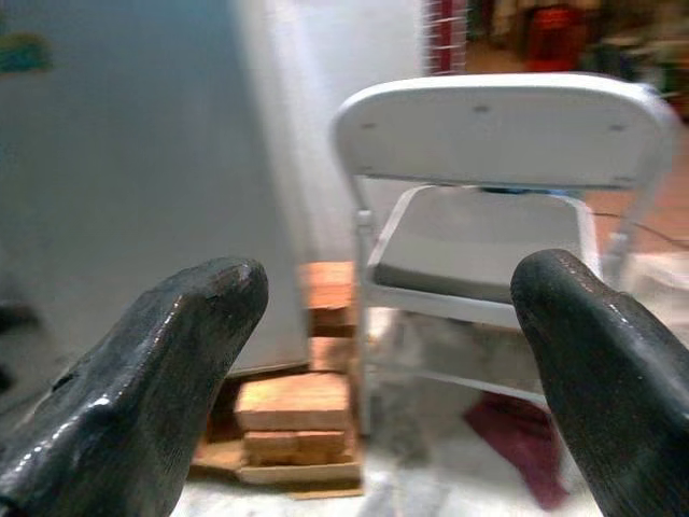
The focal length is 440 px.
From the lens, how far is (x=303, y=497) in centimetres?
85.0

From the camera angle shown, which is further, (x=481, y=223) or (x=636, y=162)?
(x=481, y=223)

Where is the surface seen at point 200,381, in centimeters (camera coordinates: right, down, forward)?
(-2.5, 2.2, 7.6)

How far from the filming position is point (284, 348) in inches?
32.75

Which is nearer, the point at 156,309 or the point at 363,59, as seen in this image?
the point at 156,309

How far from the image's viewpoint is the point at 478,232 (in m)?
0.860

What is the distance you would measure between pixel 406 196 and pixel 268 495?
69.9 centimetres

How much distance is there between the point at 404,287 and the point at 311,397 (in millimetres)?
278

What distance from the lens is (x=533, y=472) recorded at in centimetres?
84.6

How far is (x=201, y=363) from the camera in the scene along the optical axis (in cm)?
7.6

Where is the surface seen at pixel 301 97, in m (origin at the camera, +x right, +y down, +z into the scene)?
(-0.094, -0.362, 0.992)

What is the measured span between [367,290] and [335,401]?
0.219 metres

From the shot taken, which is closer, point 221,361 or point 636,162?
point 221,361

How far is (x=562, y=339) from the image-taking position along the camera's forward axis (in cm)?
8.2

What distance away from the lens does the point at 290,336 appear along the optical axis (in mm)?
818

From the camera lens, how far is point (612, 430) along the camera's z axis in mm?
68

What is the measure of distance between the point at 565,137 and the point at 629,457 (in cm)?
54.6
